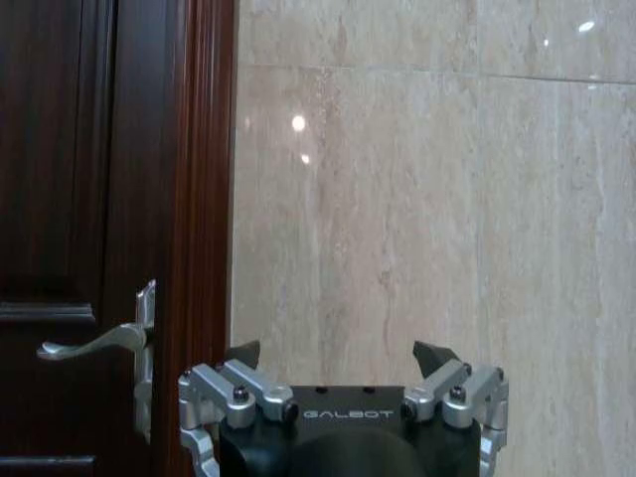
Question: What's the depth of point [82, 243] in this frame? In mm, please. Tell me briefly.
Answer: Along the camera's viewing axis, point [82, 243] is 405 millimetres out.

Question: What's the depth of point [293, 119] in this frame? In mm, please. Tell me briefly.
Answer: Along the camera's viewing axis, point [293, 119] is 322 millimetres out.

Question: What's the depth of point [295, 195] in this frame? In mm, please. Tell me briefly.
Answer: Along the camera's viewing axis, point [295, 195] is 318 millimetres out.

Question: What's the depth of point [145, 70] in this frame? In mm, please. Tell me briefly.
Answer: Along the camera's viewing axis, point [145, 70] is 416 millimetres out.

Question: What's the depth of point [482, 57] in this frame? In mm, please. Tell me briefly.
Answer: Along the camera's viewing axis, point [482, 57] is 331 millimetres out.

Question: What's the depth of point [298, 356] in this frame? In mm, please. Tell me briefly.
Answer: Along the camera's viewing axis, point [298, 356] is 310 millimetres out.

